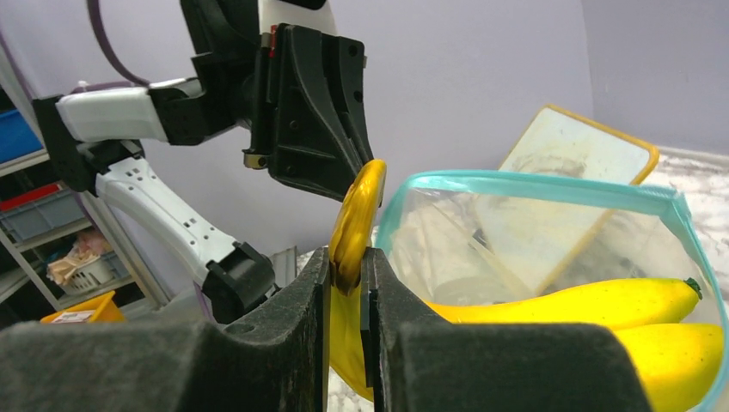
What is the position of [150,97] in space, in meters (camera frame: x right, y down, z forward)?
(-0.209, -0.107, 0.355)

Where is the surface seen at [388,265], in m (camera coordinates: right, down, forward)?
(0.007, 0.018, 0.120)

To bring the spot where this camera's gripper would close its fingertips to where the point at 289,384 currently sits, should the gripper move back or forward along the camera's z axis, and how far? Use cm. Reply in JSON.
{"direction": "back", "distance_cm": 9.3}

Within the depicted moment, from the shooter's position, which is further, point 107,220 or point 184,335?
point 107,220

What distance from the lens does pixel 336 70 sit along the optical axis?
24.2 cm

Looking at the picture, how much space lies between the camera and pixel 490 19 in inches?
28.92

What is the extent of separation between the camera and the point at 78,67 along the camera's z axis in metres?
0.63

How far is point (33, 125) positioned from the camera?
617mm

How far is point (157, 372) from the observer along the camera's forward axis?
3.1cm

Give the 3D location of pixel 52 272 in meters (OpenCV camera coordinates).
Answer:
(-1.696, 0.346, 1.985)

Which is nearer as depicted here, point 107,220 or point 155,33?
point 155,33

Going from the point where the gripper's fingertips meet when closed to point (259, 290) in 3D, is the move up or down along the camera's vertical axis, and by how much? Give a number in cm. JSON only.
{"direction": "down", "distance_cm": 9.0}

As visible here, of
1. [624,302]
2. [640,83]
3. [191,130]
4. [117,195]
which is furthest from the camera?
[640,83]

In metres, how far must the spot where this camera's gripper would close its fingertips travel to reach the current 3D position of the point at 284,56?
0.15

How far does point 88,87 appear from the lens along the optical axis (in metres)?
0.45

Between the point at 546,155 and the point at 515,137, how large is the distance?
0.34 metres

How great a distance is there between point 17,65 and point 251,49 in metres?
0.59

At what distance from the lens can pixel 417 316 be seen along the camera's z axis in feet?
0.27

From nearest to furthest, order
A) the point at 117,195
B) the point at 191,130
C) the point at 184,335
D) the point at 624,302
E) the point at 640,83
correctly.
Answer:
the point at 184,335 < the point at 624,302 < the point at 191,130 < the point at 117,195 < the point at 640,83

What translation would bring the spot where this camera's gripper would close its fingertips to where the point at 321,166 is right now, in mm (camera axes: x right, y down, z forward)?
(-21, -45, 83)

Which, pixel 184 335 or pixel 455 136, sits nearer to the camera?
pixel 184 335

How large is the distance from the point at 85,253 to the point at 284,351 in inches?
98.98

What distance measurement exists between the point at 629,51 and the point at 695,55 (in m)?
0.12

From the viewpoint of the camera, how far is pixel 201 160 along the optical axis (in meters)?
0.72

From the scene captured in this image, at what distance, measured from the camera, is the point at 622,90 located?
74.8 cm

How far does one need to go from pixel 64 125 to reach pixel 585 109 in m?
0.95

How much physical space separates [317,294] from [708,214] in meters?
0.61
